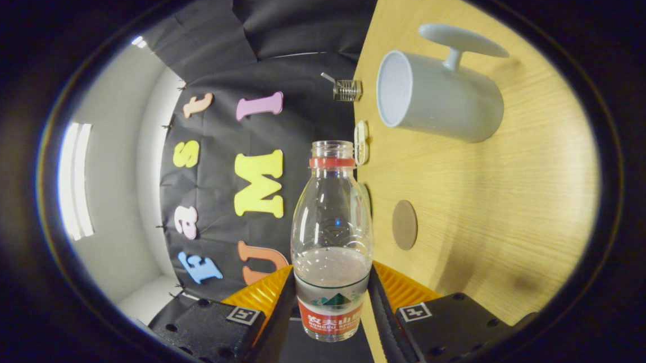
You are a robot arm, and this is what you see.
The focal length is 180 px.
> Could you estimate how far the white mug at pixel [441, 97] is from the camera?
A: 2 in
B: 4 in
B
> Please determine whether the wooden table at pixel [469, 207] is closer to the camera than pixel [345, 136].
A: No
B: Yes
B
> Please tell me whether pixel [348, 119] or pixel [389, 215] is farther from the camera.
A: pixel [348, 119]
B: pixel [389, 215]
A
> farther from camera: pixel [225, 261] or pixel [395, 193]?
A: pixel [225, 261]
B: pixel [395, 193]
A
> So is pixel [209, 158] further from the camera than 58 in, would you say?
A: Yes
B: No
B
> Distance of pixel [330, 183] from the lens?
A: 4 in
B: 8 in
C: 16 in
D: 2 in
A
